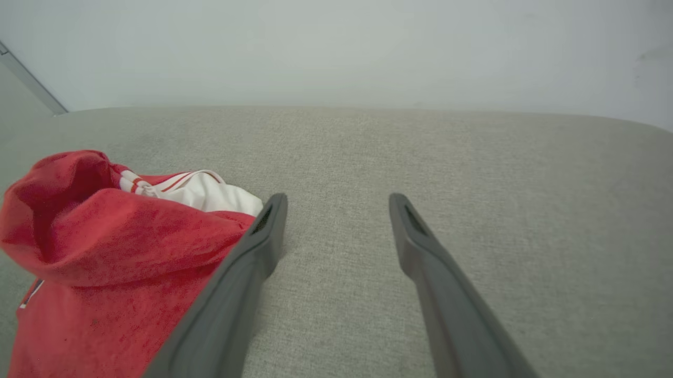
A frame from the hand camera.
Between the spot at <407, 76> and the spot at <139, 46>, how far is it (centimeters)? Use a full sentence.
A string stretched from the spot at <139, 46> to the spot at <407, 76> would measure 58.5 centimetres.

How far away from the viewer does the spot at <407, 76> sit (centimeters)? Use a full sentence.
The picture puts the spot at <407, 76> at a depth of 48.3 centimetres.

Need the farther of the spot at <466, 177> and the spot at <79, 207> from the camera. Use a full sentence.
Of the spot at <466, 177> and the spot at <79, 207>, the more distant from the viewpoint is the spot at <466, 177>.

